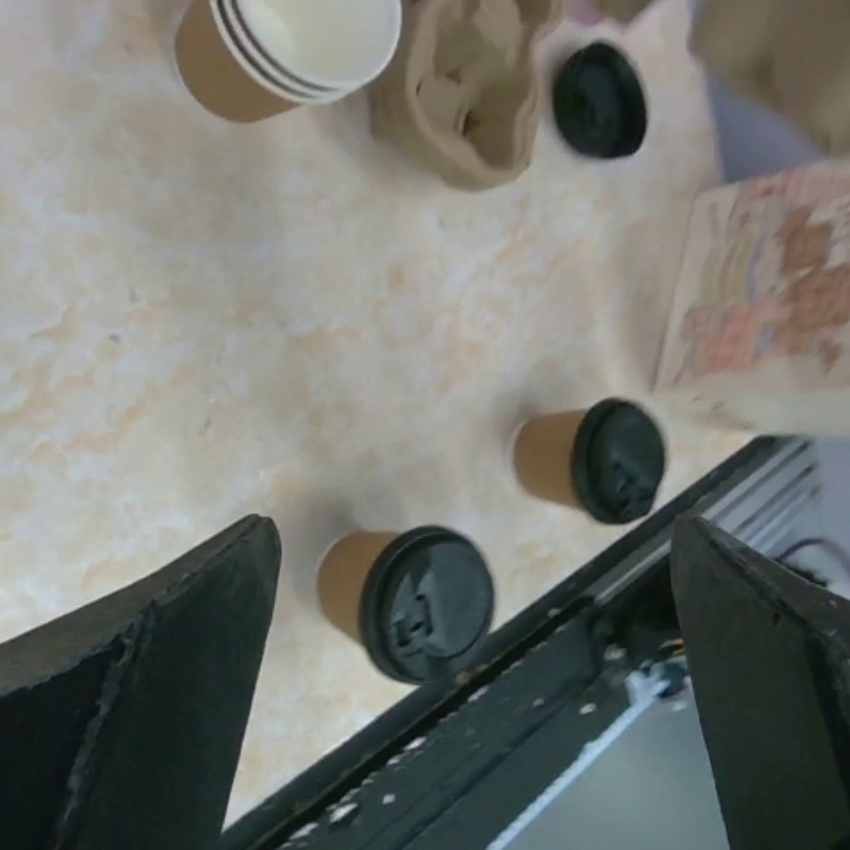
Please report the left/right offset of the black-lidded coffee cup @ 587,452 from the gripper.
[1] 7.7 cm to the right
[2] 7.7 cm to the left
[1]
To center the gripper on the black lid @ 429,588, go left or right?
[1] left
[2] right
[1]
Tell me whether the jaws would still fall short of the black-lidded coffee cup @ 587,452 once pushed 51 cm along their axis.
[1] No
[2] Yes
[1]
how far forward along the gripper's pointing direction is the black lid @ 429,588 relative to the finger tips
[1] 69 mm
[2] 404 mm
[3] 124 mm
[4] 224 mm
[3]
